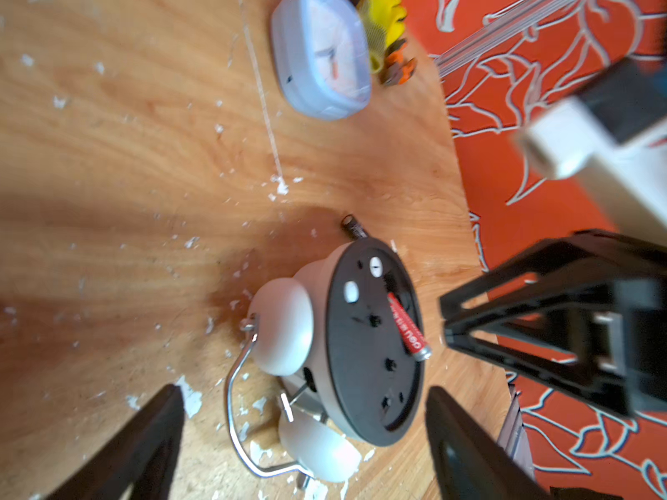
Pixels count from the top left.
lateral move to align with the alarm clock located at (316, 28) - Right by 0.4 centimeters.
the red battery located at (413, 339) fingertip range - 12.8 centimeters.
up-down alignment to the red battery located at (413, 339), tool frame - Down by 6.0 centimeters.
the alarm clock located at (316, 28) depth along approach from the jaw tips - 20.9 centimeters.
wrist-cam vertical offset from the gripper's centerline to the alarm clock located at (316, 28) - Up by 12.9 centimeters.
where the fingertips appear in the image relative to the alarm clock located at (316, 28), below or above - Below.
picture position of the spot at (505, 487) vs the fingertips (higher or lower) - Lower.
